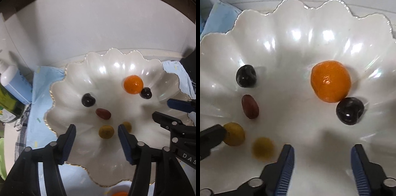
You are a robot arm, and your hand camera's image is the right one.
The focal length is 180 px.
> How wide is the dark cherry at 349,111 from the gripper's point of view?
26 millimeters
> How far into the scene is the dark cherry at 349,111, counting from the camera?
172 millimeters
